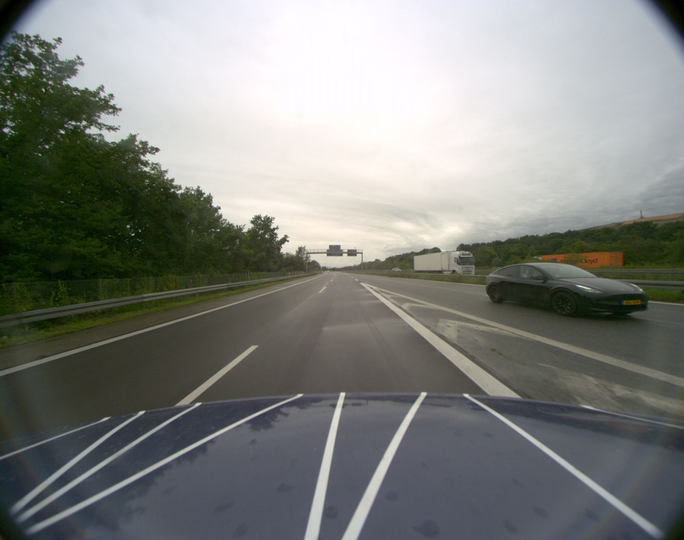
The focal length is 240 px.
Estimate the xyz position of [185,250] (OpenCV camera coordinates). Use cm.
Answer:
(-1216, -167, 1847)

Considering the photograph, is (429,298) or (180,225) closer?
(429,298)

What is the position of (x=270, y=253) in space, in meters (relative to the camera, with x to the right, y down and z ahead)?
(-12.29, -3.22, 40.39)

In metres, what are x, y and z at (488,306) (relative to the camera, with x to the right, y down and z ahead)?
(5.62, 1.31, 9.34)

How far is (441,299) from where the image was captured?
11638 mm

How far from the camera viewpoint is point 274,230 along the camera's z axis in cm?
4304

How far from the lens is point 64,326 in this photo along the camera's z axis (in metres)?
7.86

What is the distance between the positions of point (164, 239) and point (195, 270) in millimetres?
5173

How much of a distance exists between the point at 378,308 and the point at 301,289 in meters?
13.4

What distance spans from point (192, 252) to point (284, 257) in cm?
5921

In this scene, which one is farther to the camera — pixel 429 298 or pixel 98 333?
pixel 429 298

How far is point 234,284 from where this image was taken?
19.6m

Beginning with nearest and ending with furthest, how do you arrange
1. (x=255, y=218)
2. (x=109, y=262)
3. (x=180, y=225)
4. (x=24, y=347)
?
(x=24, y=347), (x=109, y=262), (x=180, y=225), (x=255, y=218)

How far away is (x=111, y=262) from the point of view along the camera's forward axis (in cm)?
1282

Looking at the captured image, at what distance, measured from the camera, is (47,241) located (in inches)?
378

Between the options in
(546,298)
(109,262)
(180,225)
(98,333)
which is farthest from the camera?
(180,225)

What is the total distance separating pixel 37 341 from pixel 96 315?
3.43m

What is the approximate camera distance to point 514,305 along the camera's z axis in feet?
29.9

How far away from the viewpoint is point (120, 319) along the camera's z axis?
9.21 metres

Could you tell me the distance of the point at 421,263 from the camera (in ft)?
154

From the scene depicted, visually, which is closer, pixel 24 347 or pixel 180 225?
pixel 24 347

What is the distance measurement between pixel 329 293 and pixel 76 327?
39.2 feet

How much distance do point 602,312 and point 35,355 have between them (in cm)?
1546
